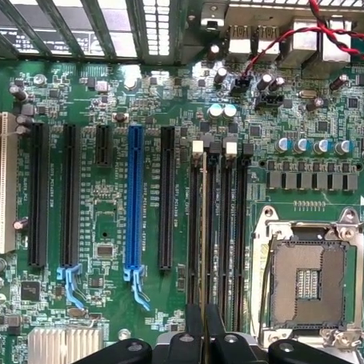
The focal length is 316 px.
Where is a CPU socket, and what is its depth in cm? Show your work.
Position in the image: (307, 280)
Edges: (306, 336), (308, 221)
Size in pixels = √((308 - 306)² + (336 - 221)²) = 115 px
Physical size ≈ 7.8 cm
Depth = focal length × physical size / size in pixels = 316 × 7.8 / 115 = 21.4 cm
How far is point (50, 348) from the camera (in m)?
0.200
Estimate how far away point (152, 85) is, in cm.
20.9
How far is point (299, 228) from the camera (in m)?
0.212
